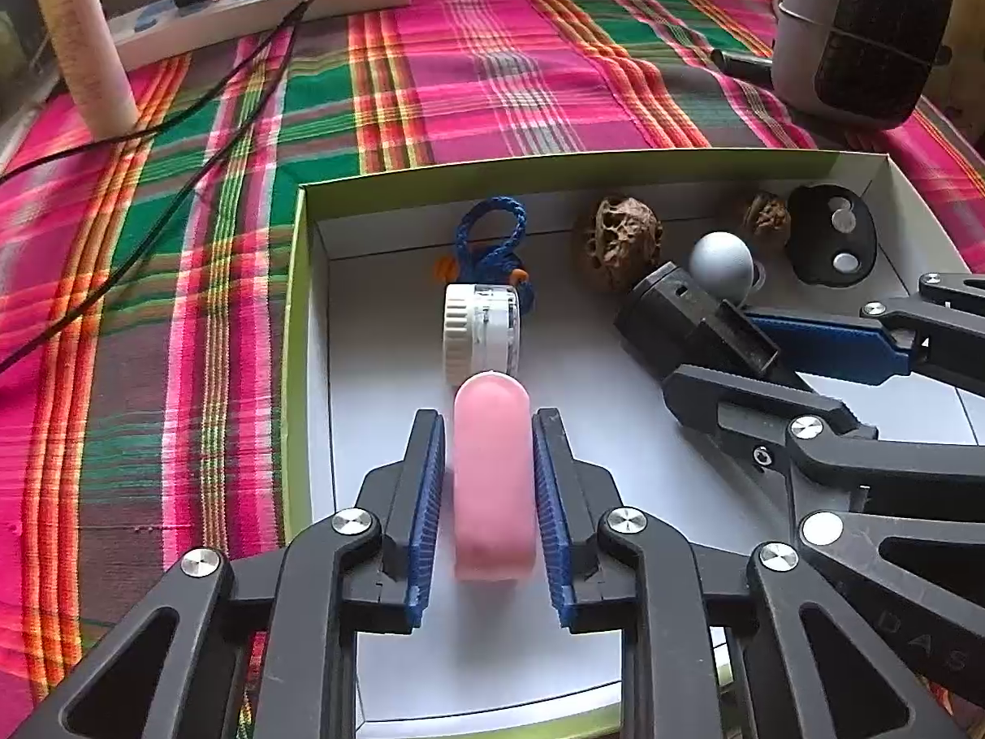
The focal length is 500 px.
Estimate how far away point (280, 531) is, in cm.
11.5
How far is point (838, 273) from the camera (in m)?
0.15
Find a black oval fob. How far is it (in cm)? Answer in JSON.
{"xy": [831, 232], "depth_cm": 15.7}
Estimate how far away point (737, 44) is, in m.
0.29
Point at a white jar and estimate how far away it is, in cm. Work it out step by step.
Position in the image: (481, 327)
Opposite edges: (442, 340), (520, 340)
Span in pixels = 520 − 442 = 78 px
Physical span ≈ 1.9 cm
Depth = focal length × physical span ÷ span in pixels = 500 × 1.9 ÷ 78 = 12.2 cm
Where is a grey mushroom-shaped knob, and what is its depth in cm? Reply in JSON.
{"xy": [720, 257], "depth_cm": 14.2}
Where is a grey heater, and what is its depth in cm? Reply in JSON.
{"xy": [859, 21], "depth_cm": 17.6}
